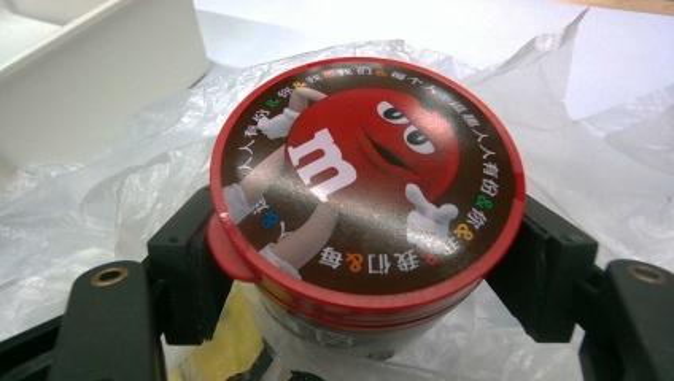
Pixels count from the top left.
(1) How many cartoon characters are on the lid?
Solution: One
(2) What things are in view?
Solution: A round candy container, black gripper jaws, crumpled clear plastic, part of a white bin and something yellow under the container.
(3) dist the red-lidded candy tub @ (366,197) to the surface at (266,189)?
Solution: ~2.1 cm
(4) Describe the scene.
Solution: A round candy container with a red-rimmed lid sits between the black jaws of a gripper. The lid shows a red M&M's character and Chinese text on a dark brown background. Crumpled clear plastic lies around it, with part of a white bin at the upper left.
